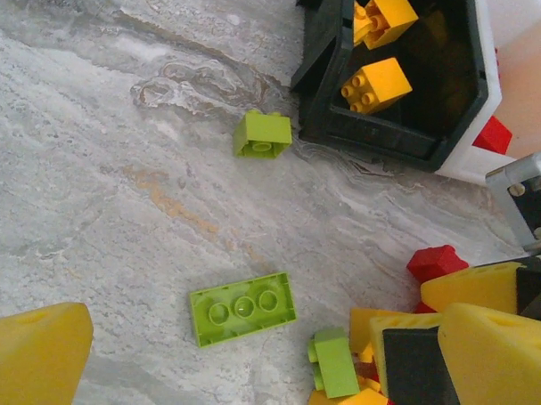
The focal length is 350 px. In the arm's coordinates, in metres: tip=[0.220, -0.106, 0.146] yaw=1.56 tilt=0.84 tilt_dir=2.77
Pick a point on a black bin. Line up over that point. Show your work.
Black bin: pixel (320, 85)
Spot straight below the gripper: (185, 315)
Error right in the picture ≈ 0.073 m
Error up in the picture ≈ 0.149 m
Picture right, in the arm's axes = (cos(yaw), sin(yaw)) = (cos(1.56), sin(1.56)) = (0.011, 1.000)
Picture up, in the arm's axes = (-sin(yaw), cos(yaw)) = (-1.000, 0.011)
Move = error right × picture right + error up × picture up = 0.073 × (0.011, 1.000) + 0.149 × (-1.000, 0.011) = (-0.148, 0.075) m
Target = tip + move = (0.220, -0.106) + (-0.148, 0.075) = (0.072, -0.031) m
Distance to move = √((-0.148)² + 0.075²) = 0.166 m
Lined up already (within 0.02 m)? 0.166 ≥ 0.02, so no
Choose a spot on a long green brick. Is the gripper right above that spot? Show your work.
Long green brick: pixel (242, 308)
Spot straight below the gripper: (185, 315)
Error right in the picture ≈ 0.033 m
Error up in the picture ≈ 0.004 m
Picture right, in the arm's axes = (cos(yaw), sin(yaw)) = (cos(1.56), sin(1.56)) = (0.011, 1.000)
Picture up, in the arm's axes = (-sin(yaw), cos(yaw)) = (-1.000, 0.011)
Move = error right × picture right + error up × picture up = 0.033 × (0.011, 1.000) + 0.004 × (-1.000, 0.011) = (-0.004, 0.033) m
Target = tip + move = (0.220, -0.106) + (-0.004, 0.033) = (0.216, -0.073) m
Distance to move = √((-0.004)² + 0.033²) = 0.033 m
Lined up (within 0.02 m)? 0.033 ≥ 0.02, so no
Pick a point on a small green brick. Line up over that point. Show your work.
Small green brick: pixel (263, 133)
Spot straight below the gripper: (185, 315)
Error right in the picture ≈ 0.037 m
Error up in the picture ≈ 0.112 m
Picture right, in the arm's axes = (cos(yaw), sin(yaw)) = (cos(1.56), sin(1.56)) = (0.011, 1.000)
Picture up, in the arm's axes = (-sin(yaw), cos(yaw)) = (-1.000, 0.011)
Move = error right × picture right + error up × picture up = 0.037 × (0.011, 1.000) + 0.112 × (-1.000, 0.011) = (-0.112, 0.038) m
Target = tip + move = (0.220, -0.106) + (-0.112, 0.038) = (0.108, -0.068) m
Distance to move = √((-0.112)² + 0.038²) = 0.118 m
Lined up already (within 0.02 m)? 0.118 ≥ 0.02, so no
